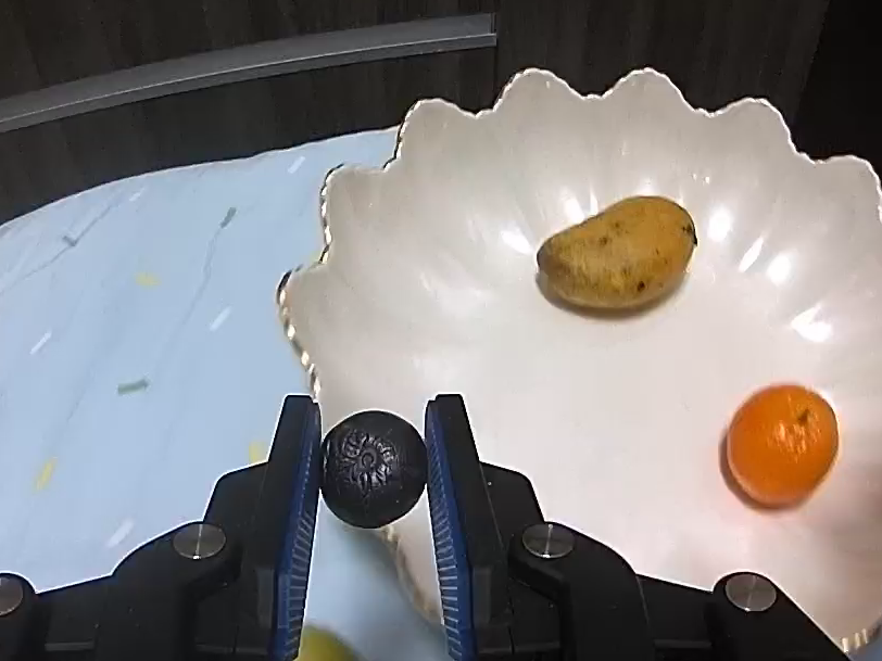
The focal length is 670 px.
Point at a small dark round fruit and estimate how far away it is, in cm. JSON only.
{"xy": [376, 477], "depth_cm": 11.0}
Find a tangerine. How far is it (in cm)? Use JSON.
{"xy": [783, 444], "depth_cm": 20.1}
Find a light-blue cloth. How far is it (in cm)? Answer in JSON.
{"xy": [54, 375], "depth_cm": 29.0}
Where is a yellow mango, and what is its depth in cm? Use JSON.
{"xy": [617, 252], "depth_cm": 27.3}
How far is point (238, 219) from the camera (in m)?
0.358
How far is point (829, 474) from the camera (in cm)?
21.3
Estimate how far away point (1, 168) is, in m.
0.635
